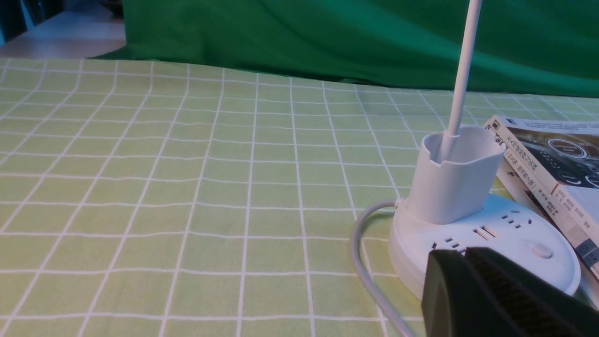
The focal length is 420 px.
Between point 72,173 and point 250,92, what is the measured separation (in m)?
0.265

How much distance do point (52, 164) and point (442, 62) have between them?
0.514 meters

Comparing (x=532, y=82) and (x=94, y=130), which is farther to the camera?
(x=532, y=82)

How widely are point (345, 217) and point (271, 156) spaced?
0.123 metres

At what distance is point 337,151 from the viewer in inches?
18.85

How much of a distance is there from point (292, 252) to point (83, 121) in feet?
1.030

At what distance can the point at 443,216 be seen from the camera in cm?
32.3

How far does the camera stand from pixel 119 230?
34.4 cm

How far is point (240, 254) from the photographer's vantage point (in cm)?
33.1

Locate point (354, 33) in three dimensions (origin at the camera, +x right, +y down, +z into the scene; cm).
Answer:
(7.5, -19.7, 59.6)

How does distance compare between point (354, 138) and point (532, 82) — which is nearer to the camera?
point (354, 138)

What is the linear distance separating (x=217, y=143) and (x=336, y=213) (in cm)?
17.0

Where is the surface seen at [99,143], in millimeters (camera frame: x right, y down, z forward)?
(-215, -32, 452)

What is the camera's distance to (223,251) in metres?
0.332

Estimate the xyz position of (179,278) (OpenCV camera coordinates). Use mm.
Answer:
(-88, 76, 306)

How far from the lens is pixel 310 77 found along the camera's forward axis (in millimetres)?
649

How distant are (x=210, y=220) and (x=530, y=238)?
0.833ft

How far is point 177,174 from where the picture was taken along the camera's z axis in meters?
0.418

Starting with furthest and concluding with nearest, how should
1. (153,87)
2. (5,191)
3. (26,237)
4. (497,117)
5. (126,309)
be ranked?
(153,87) → (497,117) → (5,191) → (26,237) → (126,309)

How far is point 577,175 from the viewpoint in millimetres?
382

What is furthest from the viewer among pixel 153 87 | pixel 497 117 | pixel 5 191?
pixel 153 87

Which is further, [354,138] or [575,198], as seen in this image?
[354,138]

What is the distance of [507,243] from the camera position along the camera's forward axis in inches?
12.30
